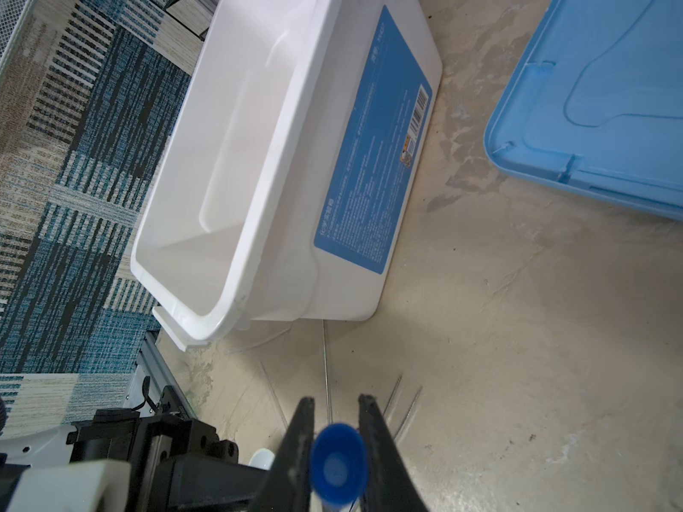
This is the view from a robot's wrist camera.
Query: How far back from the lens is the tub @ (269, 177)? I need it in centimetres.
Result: 15.7
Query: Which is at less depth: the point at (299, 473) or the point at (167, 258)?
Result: point at (299, 473)
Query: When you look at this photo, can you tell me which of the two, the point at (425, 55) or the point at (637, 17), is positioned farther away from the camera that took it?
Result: point at (425, 55)
